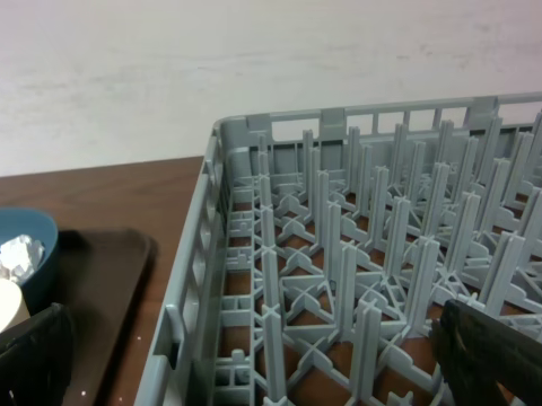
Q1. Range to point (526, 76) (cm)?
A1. 59.7cm

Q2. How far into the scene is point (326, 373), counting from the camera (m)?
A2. 0.253m

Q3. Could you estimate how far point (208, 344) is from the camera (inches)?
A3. 9.8in

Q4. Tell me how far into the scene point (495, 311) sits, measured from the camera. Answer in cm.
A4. 27.3cm

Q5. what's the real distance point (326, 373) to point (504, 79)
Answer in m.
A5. 0.569m

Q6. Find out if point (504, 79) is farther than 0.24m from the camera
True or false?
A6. true

